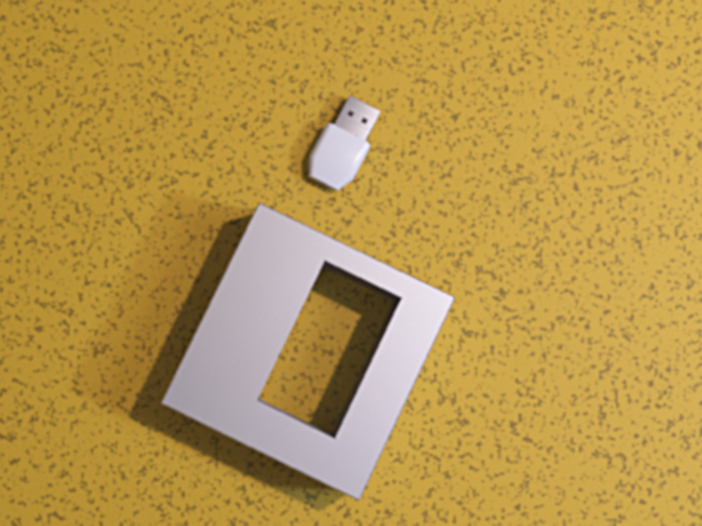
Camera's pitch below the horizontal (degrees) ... 84
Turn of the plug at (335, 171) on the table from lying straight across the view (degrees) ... 63
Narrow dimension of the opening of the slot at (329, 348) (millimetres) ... 28
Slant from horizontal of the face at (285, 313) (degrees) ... 0
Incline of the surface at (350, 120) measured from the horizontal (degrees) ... 1
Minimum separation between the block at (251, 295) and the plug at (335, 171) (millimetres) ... 18
